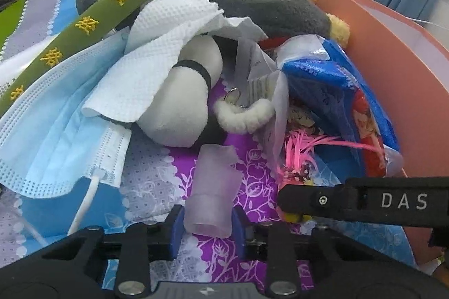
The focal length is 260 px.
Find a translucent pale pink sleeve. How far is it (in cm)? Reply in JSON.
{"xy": [212, 190], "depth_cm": 15.9}
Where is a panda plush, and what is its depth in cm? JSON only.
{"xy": [181, 107], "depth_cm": 17.4}
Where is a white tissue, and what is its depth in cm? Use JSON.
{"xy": [153, 73], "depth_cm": 16.5}
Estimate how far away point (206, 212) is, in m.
0.150
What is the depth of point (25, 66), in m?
0.157
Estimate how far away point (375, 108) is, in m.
0.193
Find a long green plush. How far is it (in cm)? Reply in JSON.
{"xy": [126, 0], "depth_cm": 17.7}
